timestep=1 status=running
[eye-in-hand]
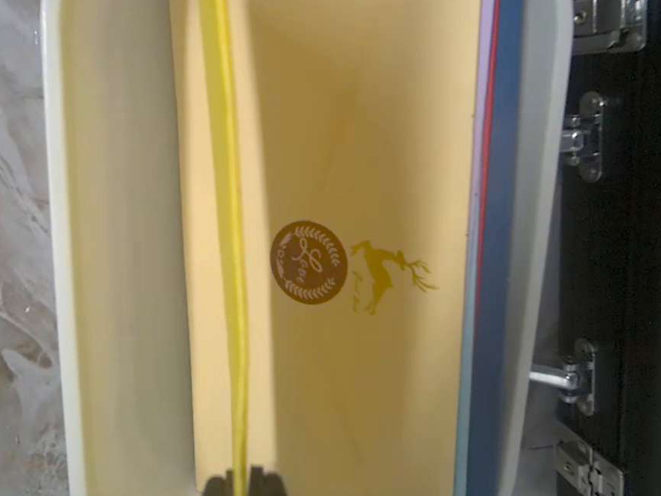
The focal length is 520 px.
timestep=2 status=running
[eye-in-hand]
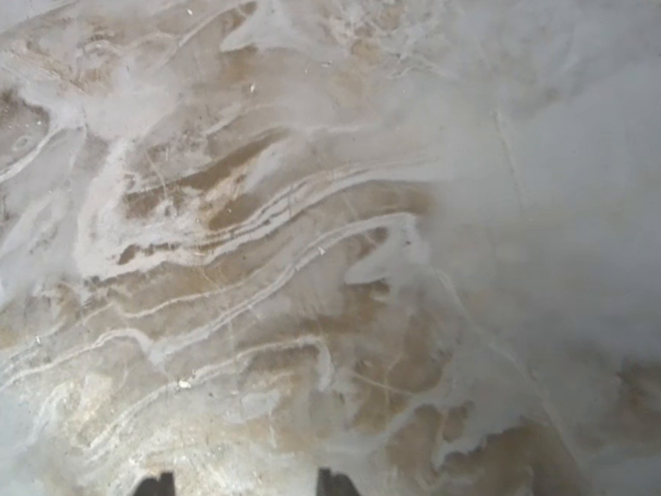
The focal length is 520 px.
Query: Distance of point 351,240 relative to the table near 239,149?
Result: Approx. 2.0 in.
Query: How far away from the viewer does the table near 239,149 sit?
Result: Approx. 7.3 in.
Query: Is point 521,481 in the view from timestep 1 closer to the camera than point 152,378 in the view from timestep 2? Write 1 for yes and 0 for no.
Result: 0
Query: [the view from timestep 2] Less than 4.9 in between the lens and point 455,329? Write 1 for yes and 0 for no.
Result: 0
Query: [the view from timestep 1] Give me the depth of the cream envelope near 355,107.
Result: Approx. 6.6 in.
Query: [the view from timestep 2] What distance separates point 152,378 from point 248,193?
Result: Approx. 2.8 in.
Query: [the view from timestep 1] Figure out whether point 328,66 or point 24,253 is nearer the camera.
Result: Point 328,66.
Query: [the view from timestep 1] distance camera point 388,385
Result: Approx. 7.6 in.
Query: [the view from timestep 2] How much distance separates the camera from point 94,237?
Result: Approx. 7.3 in.
